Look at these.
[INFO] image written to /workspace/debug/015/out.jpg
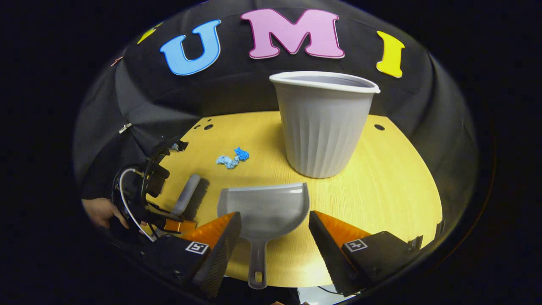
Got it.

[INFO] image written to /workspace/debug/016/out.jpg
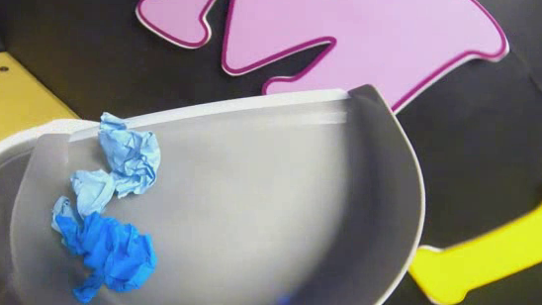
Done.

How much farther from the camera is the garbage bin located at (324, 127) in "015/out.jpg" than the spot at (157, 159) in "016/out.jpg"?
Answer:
4.0 cm.
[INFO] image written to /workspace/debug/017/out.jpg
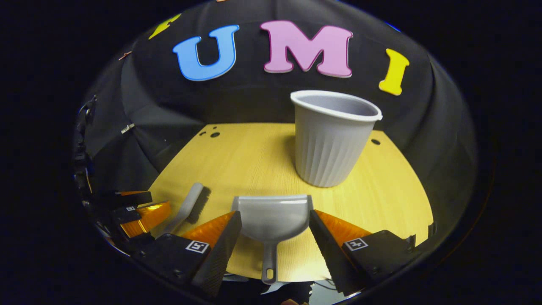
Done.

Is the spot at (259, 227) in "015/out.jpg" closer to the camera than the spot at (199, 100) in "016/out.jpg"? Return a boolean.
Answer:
True
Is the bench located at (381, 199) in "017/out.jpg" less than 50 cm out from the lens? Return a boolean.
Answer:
True
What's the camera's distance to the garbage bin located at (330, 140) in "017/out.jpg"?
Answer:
About 23.3 cm.
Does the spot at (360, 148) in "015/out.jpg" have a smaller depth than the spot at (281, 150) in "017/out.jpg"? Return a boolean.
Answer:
True
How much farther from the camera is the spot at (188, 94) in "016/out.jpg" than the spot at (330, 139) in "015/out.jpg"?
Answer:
19.2 cm.
